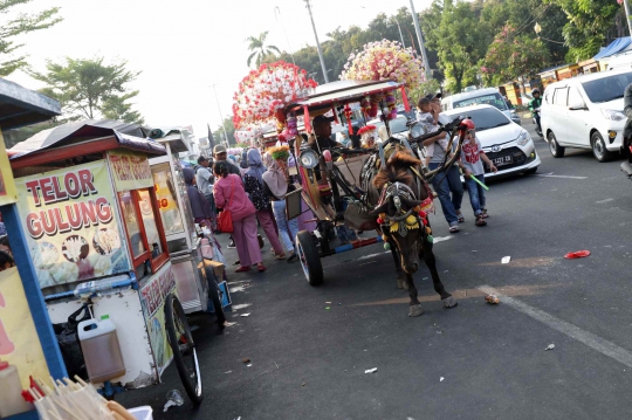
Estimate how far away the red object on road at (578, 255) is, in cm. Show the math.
Edge pixels: (563, 257), (590, 252)
True span ≈ 30.4 cm
Span in the image = sqrt((590 - 563)^2 + (257 - 252)^2) = 27 px
Focal length ≈ 690 px
Distance = focal length * true span / span in the image = 690 * 30.4 / 27 = 776.9 cm
